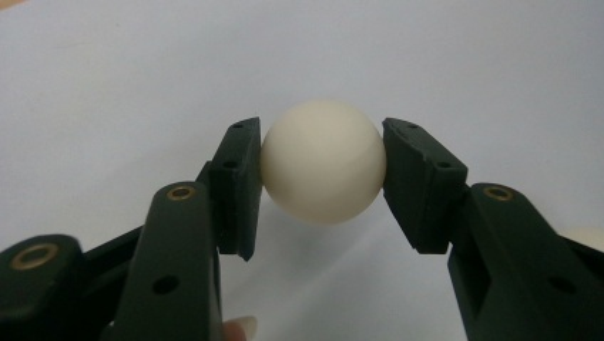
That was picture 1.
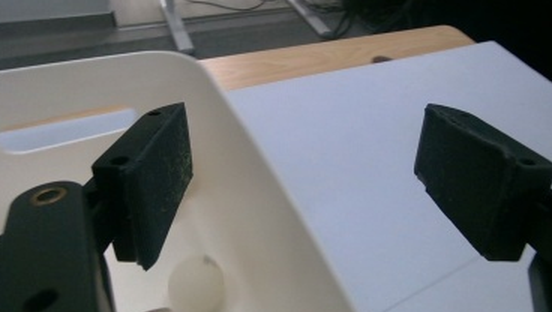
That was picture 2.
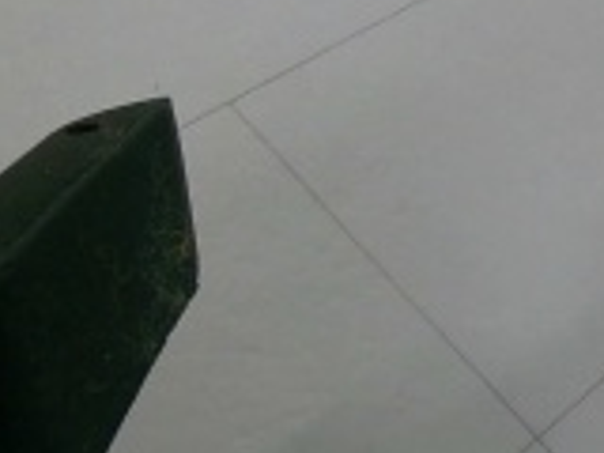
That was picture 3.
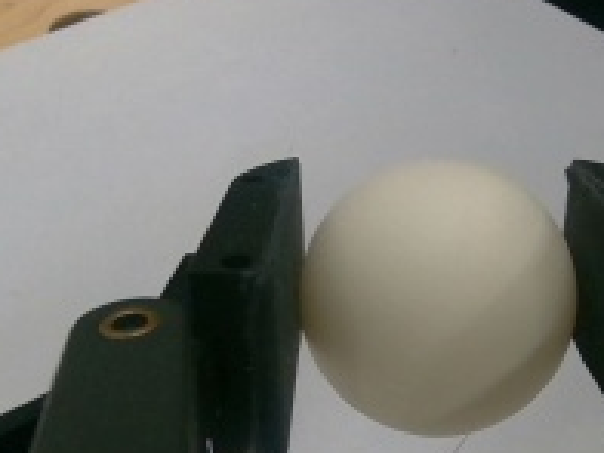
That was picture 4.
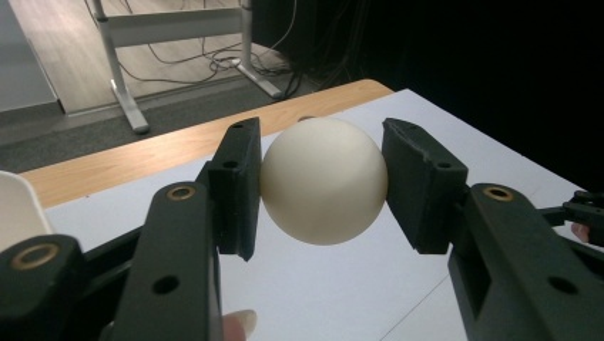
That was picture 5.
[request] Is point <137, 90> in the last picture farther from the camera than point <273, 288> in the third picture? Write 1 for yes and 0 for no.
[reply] 1
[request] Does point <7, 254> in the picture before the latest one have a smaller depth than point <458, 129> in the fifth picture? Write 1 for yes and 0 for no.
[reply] 1
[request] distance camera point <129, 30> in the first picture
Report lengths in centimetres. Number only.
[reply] 17.2
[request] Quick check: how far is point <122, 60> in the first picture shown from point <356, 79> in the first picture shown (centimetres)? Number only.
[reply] 12.8
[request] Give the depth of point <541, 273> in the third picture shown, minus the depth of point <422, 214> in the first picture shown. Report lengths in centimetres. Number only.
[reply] 6.0
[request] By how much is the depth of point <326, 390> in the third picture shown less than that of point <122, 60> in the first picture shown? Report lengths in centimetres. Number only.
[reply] 2.8
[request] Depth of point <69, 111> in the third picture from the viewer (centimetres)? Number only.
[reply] 17.7
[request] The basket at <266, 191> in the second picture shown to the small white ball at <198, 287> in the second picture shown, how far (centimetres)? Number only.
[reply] 13.1
